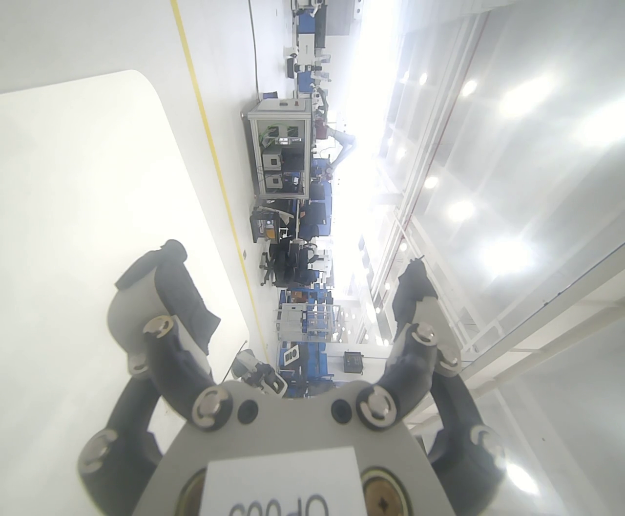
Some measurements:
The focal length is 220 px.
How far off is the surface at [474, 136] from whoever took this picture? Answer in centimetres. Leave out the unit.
516

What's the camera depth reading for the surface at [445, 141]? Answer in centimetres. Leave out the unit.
604

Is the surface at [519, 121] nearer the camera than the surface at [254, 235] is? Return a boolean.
False

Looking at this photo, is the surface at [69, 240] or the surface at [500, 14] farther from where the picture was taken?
surface at [500, 14]

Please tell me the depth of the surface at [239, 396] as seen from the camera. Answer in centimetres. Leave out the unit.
6

